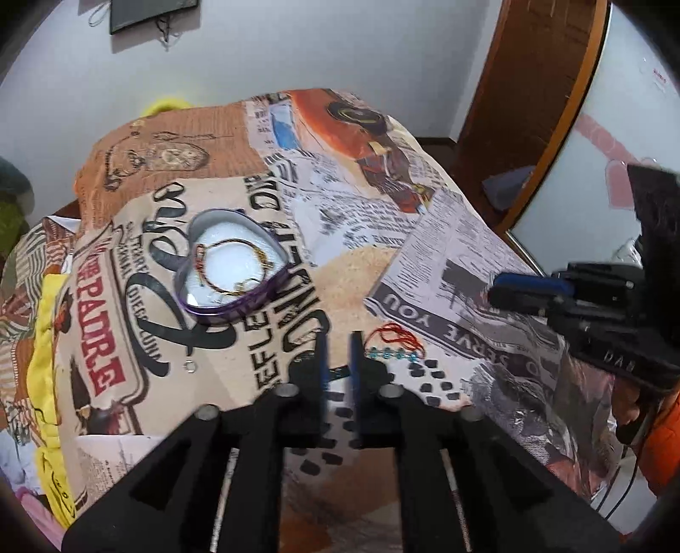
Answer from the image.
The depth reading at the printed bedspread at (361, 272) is 22.7 cm.
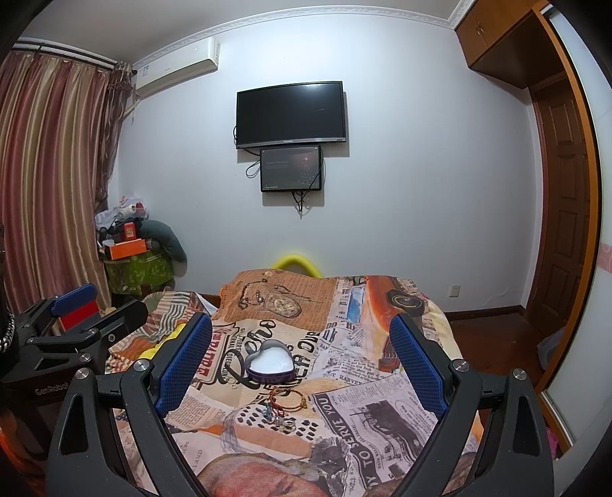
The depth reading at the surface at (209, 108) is 148.9 cm.
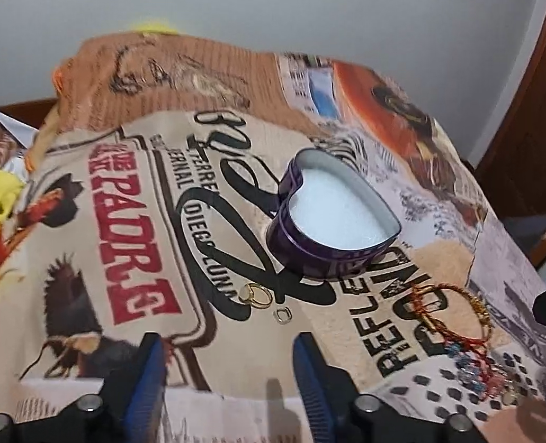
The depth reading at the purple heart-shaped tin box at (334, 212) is 24.3 cm.
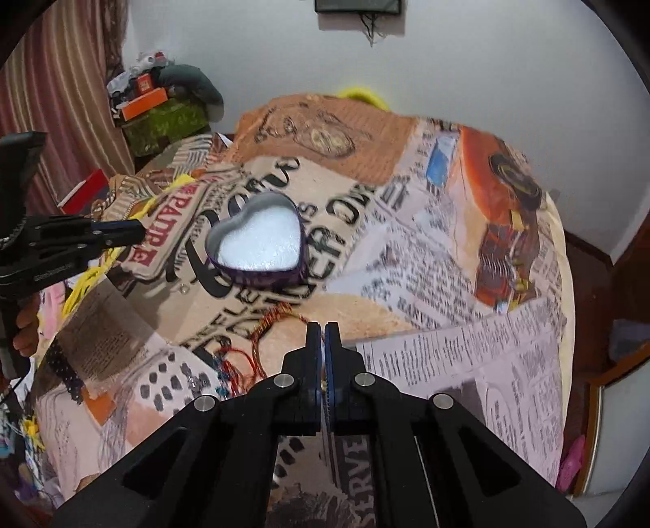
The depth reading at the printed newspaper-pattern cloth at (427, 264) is 23.7 cm.
